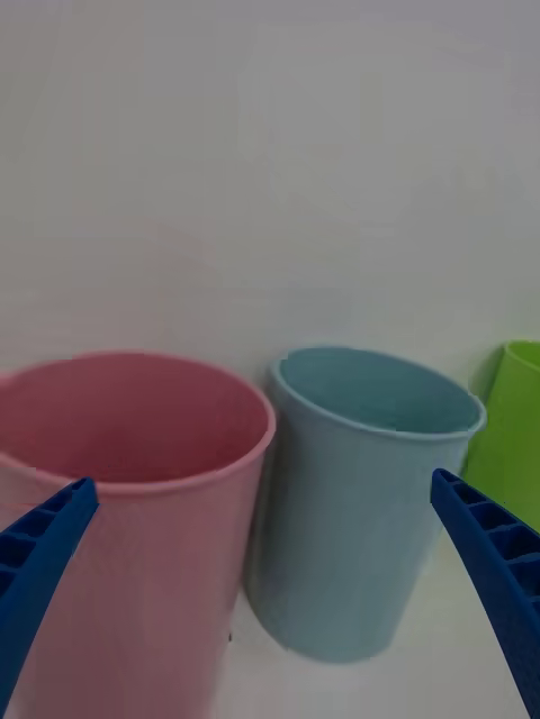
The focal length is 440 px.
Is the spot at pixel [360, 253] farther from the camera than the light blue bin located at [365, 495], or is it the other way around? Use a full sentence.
Comparing the spot at pixel [360, 253] with the light blue bin located at [365, 495], the object at greater depth is the spot at pixel [360, 253].
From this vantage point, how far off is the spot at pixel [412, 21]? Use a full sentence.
From the viewpoint of this photo, the spot at pixel [412, 21] is 33.2 cm away.
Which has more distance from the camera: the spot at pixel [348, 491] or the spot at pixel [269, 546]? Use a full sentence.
As for the spot at pixel [269, 546] and the spot at pixel [348, 491], the farther away is the spot at pixel [269, 546].
